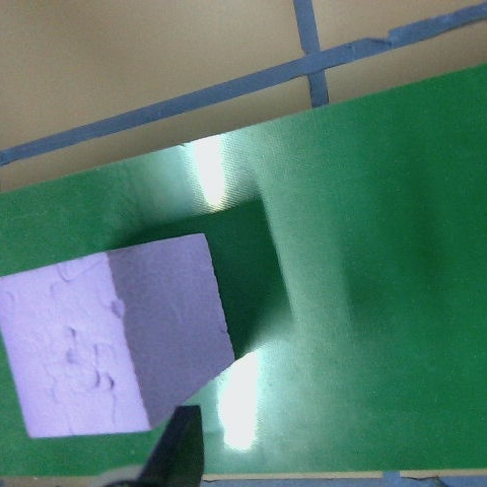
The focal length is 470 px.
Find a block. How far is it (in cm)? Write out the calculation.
Position in the image: (113, 340)
Edges: (96, 254), (137, 431)
Apparent size = sqrt((137 - 96)**2 + (431 - 254)**2) = 182 px
Real size ~ 6.0 cm
Depth = focal length * real size / apparent size = 470 * 6.0 / 182 = 15.5 cm
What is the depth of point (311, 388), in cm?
19.9
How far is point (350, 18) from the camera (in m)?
0.245
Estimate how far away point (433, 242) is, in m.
0.181
